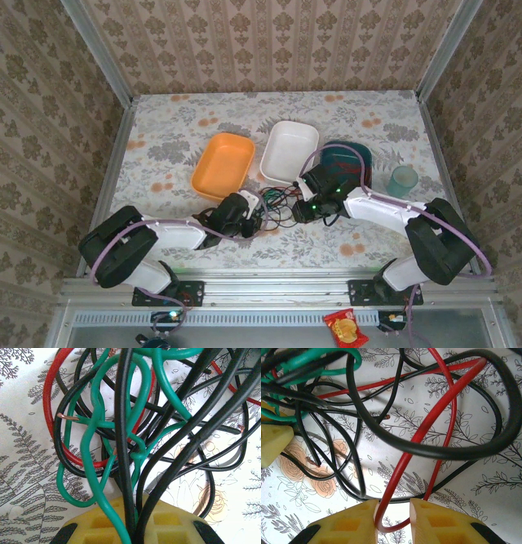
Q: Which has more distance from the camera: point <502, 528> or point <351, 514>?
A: It would be point <502, 528>.
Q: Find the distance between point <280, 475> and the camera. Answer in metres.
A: Somewhere near 0.168 metres.
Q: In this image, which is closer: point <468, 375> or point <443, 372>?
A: Point <468, 375> is nearer the lens.
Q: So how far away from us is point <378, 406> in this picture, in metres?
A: About 0.126 metres.
